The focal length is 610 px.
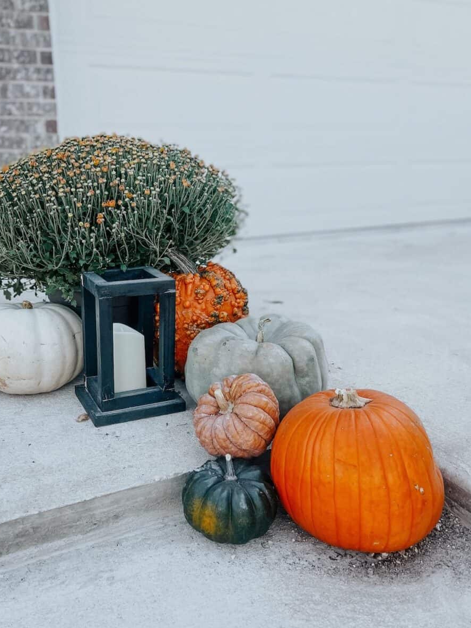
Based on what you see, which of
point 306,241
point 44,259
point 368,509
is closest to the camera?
point 368,509

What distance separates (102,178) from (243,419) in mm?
978

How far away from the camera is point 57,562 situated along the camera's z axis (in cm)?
153

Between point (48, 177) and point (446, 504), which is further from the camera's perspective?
point (48, 177)

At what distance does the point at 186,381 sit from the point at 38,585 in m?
0.81

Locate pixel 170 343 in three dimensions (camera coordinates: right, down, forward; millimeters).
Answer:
(-213, 98, 2009)

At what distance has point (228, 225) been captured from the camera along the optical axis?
244 cm

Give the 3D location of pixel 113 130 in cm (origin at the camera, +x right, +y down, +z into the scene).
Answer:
(-90, -136, 451)

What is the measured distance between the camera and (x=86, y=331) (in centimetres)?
205

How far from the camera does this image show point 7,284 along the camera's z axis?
2.29 m

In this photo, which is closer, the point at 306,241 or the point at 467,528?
the point at 467,528

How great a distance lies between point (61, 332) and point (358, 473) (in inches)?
44.3

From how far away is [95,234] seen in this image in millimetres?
2018

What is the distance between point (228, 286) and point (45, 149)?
883mm

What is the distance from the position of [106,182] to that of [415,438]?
52.3 inches

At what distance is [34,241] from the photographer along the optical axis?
2093mm

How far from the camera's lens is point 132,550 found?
5.17 feet

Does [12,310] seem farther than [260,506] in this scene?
Yes

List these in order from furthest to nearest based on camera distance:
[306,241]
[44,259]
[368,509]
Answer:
[306,241] > [44,259] > [368,509]

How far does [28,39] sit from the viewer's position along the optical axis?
12.6 ft

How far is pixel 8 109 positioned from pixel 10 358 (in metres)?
2.45

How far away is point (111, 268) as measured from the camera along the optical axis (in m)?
2.13

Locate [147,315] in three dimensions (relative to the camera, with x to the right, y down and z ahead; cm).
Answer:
(-32, 1, 220)
